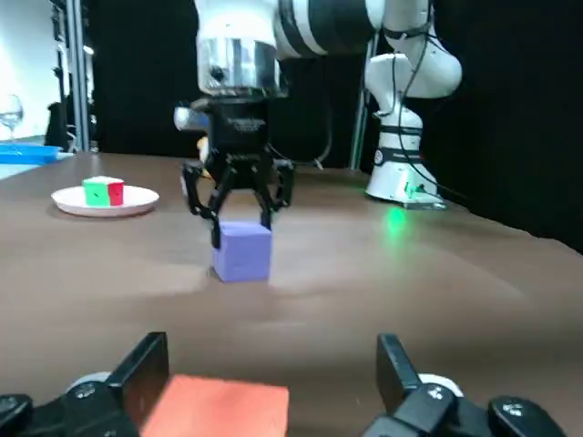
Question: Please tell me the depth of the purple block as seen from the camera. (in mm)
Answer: 416mm.

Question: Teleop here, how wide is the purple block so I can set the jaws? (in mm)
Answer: 74mm.

